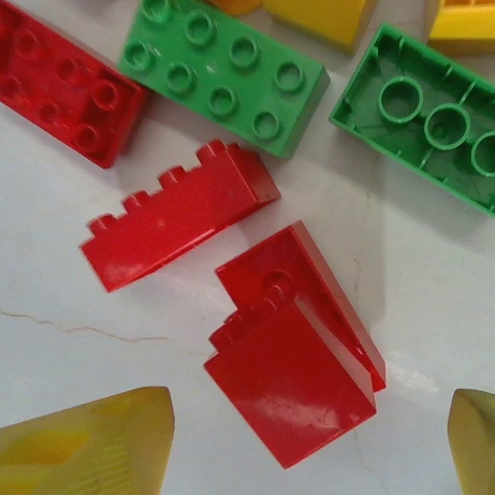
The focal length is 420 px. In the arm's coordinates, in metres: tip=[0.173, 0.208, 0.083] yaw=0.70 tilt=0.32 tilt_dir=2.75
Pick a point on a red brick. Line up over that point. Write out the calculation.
Red brick: at (292, 380)
Spot straight below the gripper: (322, 373)
Error right in the picture: about -0.008 m
Error up in the picture: about -0.003 m
Picture right, in the arm's axes = (cos(yaw), sin(yaw)) = (cos(0.70), sin(0.70)) = (0.765, 0.644)
Picture up, in the arm's axes = (-sin(yaw), cos(yaw)) = (-0.644, 0.765)
Move = error right * picture right + error up * picture up = -0.008 * (0.765, 0.644) + (-0.003) * (-0.644, 0.765) = (-0.004, -0.007) m
Goal = tip + move = (0.173, 0.208) + (-0.004, -0.007) = (0.169, 0.201) m
Distance to move = sqrt((-0.004)^2 + (-0.007)^2) = 0.008 m
Lined up to begin with (within 0.02 m)? 0.008 < 0.02, so yes
